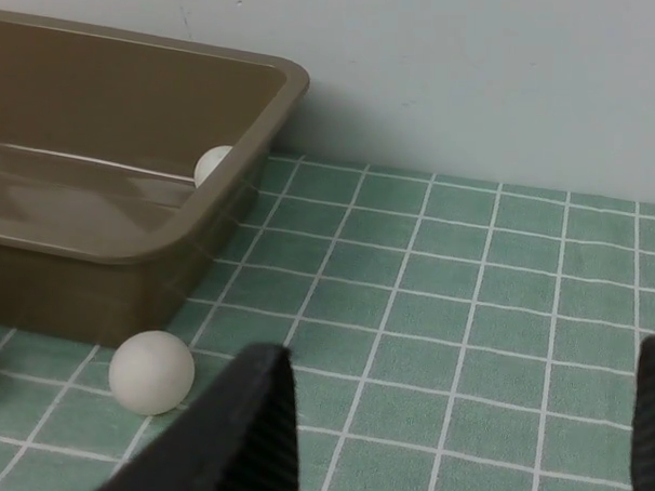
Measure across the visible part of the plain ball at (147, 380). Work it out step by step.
Physical span ≈ 4.0 cm
Edge pixels: (132, 411), (170, 335)
Span in pixels = sqrt((170 - 132)^2 + (411 - 335)^2) = 85 px
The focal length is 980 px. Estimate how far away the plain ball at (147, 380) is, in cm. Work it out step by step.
Distance from the camera = focal length * physical span / span in pixels = 980 * 4.0 / 85 = 46.1 cm
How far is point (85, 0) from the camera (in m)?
0.68
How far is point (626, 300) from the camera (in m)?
0.59
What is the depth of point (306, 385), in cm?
51.3
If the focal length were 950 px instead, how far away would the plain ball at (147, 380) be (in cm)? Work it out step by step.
Distance from the camera = focal length * physical span / span in pixels = 950 * 4.0 / 85 = 44.7 cm
